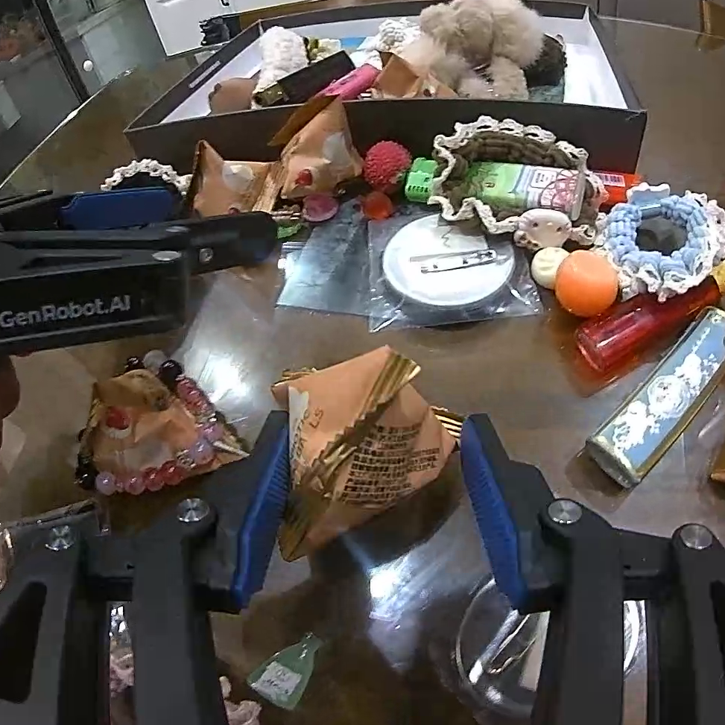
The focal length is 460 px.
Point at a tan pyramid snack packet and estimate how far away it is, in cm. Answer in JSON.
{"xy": [366, 450], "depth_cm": 9.5}
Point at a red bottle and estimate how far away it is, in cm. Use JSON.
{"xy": [647, 319], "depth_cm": 14.5}
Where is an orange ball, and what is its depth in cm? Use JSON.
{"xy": [587, 285], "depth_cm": 15.1}
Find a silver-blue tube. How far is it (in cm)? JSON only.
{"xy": [660, 404], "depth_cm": 12.3}
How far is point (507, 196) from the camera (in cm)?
18.6
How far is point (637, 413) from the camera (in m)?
0.124
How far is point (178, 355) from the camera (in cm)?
19.0
